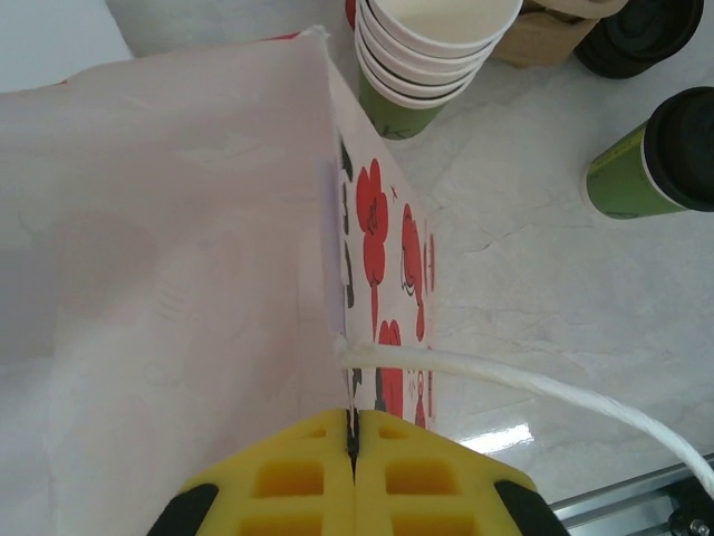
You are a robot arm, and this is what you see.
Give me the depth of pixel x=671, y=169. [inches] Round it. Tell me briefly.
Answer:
From the viewpoint of this photo, pixel x=671, y=169 is 12 inches away.
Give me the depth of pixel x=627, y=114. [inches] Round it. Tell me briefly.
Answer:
From the viewpoint of this photo, pixel x=627, y=114 is 17 inches away.
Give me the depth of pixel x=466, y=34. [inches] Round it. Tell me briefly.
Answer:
From the viewpoint of this photo, pixel x=466, y=34 is 9 inches away.
